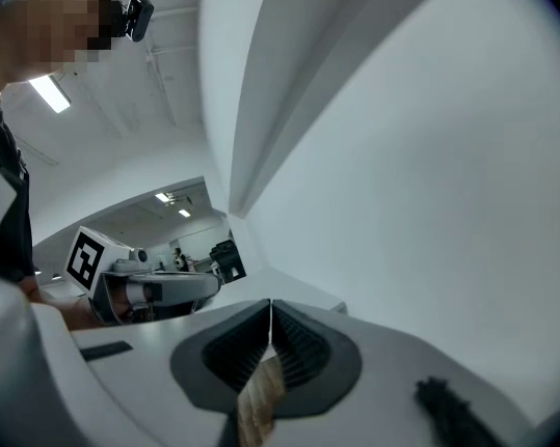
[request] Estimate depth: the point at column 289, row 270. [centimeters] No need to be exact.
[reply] That's 102 cm.
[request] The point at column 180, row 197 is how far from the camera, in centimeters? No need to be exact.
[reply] About 412 cm from the camera.
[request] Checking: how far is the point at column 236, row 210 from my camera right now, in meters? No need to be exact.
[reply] Around 2.03 m.
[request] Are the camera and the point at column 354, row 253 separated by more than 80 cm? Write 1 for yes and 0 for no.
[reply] 0
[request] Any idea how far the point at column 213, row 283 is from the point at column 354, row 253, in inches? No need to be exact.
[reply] Looks like 16 in.
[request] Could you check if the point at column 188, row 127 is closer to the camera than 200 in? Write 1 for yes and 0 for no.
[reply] 1
